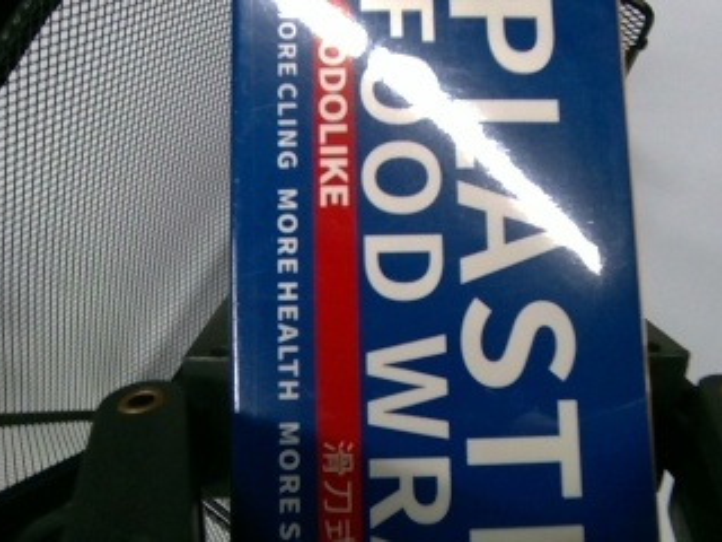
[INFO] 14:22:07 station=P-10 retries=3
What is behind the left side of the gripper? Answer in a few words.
A dark mesh surface
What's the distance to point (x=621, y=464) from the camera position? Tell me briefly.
It's roughly 2.5 inches from the lens.
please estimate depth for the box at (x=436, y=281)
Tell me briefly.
Somewhere near 2.6 inches.
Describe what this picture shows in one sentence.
A blue plastic food wrap box with white lettering and a red stripe is seen close up between dark gripper parts, with mesh behind it on the left.
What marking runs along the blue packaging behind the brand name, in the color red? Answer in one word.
Stripe
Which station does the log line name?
The log line names station P-10.
